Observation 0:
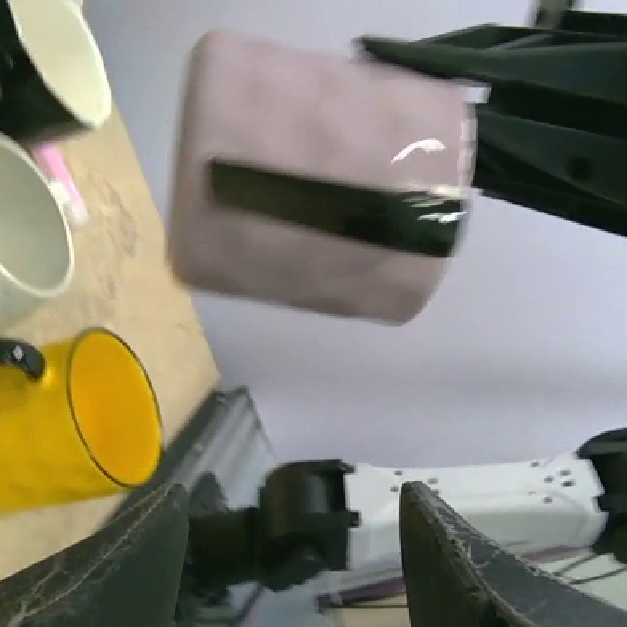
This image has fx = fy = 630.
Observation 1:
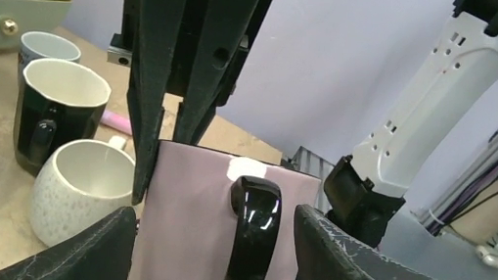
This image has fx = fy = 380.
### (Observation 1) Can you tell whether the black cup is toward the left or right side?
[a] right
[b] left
b

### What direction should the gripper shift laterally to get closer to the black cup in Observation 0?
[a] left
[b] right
a

